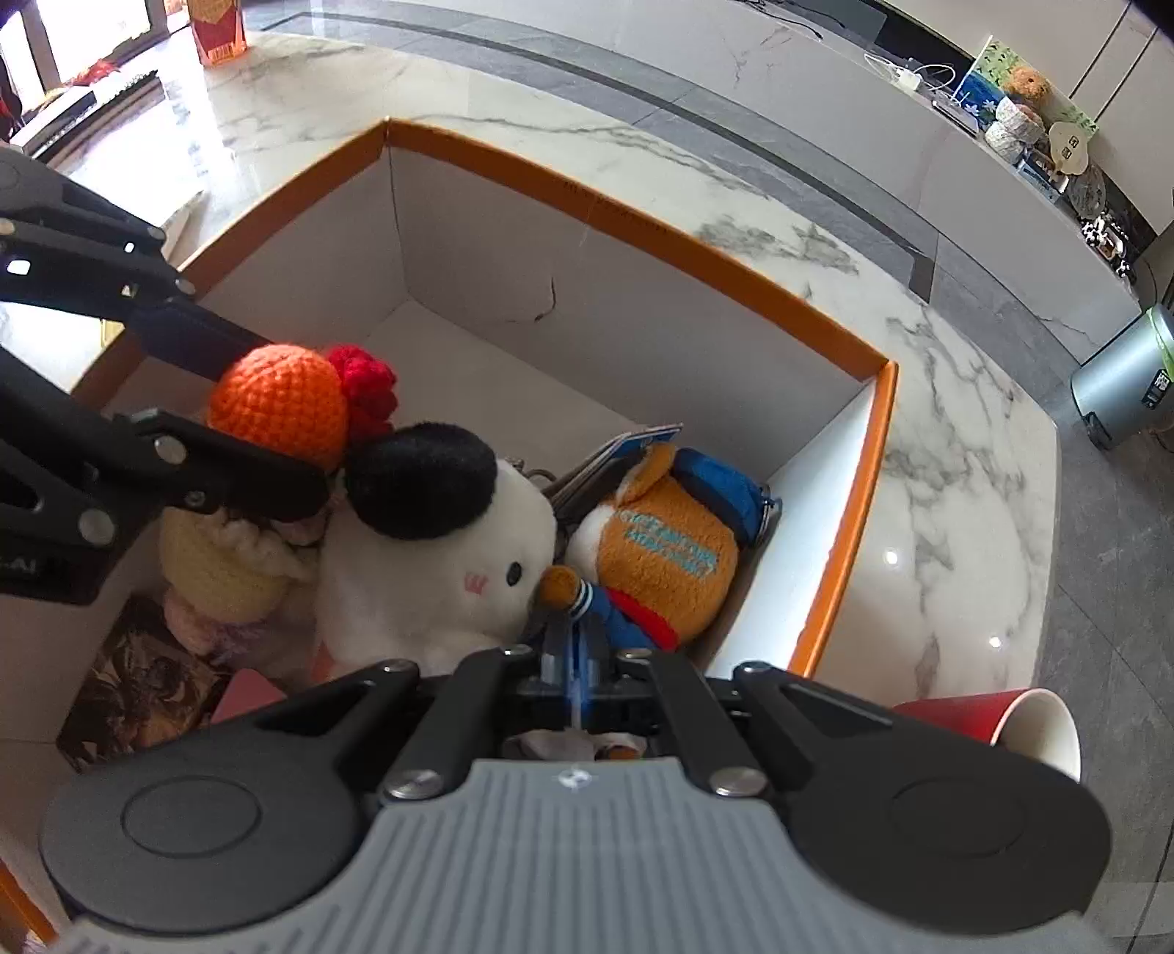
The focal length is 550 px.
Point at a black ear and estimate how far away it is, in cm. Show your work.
Position in the image: (422, 481)
Edge pixels: (354, 510), (493, 453)
Size in pixels = sqrt((493 - 354)^2 + (510 - 453)^2) = 150 px
Physical size: about 3.8 cm
Depth = focal length * physical size / size in pixels = 550 * 3.8 / 150 = 13.9 cm
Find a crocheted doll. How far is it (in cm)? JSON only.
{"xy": [279, 412], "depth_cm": 11.5}
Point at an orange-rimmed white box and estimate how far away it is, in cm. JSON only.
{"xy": [660, 235], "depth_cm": 16.4}
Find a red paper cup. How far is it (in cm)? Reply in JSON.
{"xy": [990, 723], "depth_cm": 14.5}
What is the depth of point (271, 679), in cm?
17.8
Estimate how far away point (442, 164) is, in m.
0.177
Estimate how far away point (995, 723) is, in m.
0.142
